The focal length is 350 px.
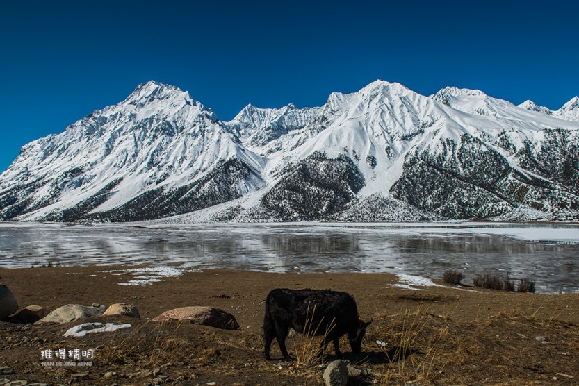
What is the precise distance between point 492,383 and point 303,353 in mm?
2837

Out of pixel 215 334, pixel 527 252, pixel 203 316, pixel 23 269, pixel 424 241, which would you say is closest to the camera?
pixel 215 334

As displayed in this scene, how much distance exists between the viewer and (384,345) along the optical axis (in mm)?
6785

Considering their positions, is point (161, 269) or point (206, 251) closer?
point (161, 269)

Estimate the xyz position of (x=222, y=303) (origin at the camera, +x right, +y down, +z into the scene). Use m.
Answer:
(-2.75, 4.53, 14.57)

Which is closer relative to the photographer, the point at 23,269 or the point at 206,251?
the point at 23,269

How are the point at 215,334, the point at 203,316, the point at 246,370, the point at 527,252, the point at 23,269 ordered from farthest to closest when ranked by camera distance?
the point at 527,252
the point at 23,269
the point at 203,316
the point at 215,334
the point at 246,370

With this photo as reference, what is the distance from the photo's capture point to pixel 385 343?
703 centimetres

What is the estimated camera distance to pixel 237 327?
9.75 m

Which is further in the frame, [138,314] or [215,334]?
[138,314]

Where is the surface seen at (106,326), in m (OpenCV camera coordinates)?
(-3.72, 2.72, 7.21)

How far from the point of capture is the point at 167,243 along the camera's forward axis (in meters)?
51.8

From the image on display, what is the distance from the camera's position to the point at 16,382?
4.70 metres

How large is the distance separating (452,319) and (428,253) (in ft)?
95.4

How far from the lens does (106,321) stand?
7.62 m

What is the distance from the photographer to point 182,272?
79.5 feet

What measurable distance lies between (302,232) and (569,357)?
67.4 meters

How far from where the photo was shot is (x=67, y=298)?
15.1m

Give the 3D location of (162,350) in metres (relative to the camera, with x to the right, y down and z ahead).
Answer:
(-2.22, 2.77, 6.21)

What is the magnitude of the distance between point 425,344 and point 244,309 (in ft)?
25.5

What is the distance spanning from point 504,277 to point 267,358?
21.7 m

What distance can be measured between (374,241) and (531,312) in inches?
1632

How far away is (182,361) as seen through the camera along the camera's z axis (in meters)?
5.93
